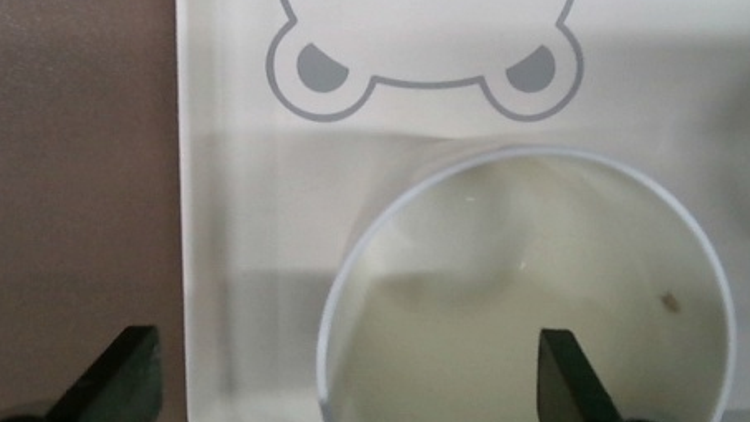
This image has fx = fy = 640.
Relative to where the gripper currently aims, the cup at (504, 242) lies 45 mm to the right and 22 mm up.
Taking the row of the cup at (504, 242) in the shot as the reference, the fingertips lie below it.
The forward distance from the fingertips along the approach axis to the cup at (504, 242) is 35 mm.
